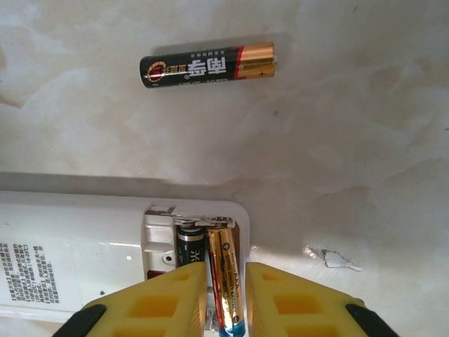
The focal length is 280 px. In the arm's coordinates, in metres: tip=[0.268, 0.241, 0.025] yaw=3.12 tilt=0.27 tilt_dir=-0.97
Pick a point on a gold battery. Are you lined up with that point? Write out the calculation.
Gold battery: pixel (228, 281)
Spot straight below the gripper: (227, 273)
Error right in the image ≈ 0.001 m
Error up in the image ≈ -0.003 m
Image right, in the arm's axes = (cos(yaw), sin(yaw)) = (cos(3.12), sin(3.12)) = (-1.000, 0.022)
Image up, in the arm's axes = (-sin(yaw), cos(yaw)) = (-0.022, -1.000)
Move = error right * image right + error up * image up = 0.001 * (-1.000, 0.022) + (-0.003) * (-0.022, -1.000) = (-0.001, 0.003) m
Goal = tip + move = (0.268, 0.241) + (-0.001, 0.003) = (0.267, 0.244) m
Length of the move = sqrt((-0.001)^2 + 0.003^2) = 0.003 m
Lined up (within 0.02 m)? 0.003 < 0.02, so yes
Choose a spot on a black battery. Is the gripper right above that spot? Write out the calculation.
Black battery: pixel (188, 249)
Spot straight below the gripper: (227, 273)
Error right in the image ≈ -0.013 m
Error up in the image ≈ 0.008 m
Image right, in the arm's axes = (cos(yaw), sin(yaw)) = (cos(3.12), sin(3.12)) = (-1.000, 0.022)
Image up, in the arm's axes = (-sin(yaw), cos(yaw)) = (-0.022, -1.000)
Move = error right * image right + error up * image up = -0.013 * (-1.000, 0.022) + 0.008 * (-0.022, -1.000) = (0.013, -0.008) m
Goal = tip + move = (0.268, 0.241) + (0.013, -0.008) = (0.281, 0.233) m
Length of the move = sqrt(0.013^2 + (-0.008)^2) = 0.015 m
Lined up (within 0.02 m)? 0.015 < 0.02, so yes
